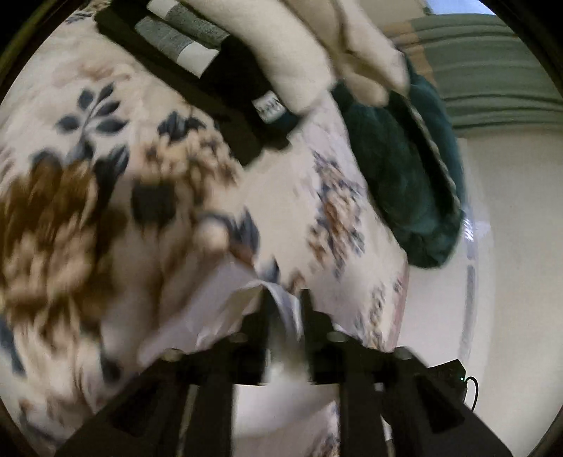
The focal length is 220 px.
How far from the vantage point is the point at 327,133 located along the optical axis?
1.184 ft

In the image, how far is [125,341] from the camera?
122 millimetres

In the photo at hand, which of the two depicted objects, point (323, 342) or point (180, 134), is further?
point (180, 134)

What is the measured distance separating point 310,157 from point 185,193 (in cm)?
20.8

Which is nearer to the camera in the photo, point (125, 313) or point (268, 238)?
point (125, 313)

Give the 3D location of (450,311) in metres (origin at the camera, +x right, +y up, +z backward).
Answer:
(0.630, -0.277, -0.591)

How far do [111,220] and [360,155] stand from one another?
1.573 ft

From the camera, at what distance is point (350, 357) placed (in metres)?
0.07

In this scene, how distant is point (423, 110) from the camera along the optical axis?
0.37 m

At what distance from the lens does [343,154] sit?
0.40 metres

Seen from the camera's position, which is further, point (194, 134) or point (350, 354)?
point (194, 134)

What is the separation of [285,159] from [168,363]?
26.5 cm

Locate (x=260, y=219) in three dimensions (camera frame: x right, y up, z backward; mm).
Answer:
(-25, 21, -241)

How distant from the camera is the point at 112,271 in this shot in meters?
0.12

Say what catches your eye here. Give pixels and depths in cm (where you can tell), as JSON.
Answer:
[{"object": "small white garment", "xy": [225, 309]}, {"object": "dark teal cushion", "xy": [404, 169], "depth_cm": 42.4}, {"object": "flowered bed cover", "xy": [105, 176]}]

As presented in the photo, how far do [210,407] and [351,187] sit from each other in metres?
0.43

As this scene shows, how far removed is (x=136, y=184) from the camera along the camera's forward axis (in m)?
0.14

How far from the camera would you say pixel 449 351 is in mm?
514
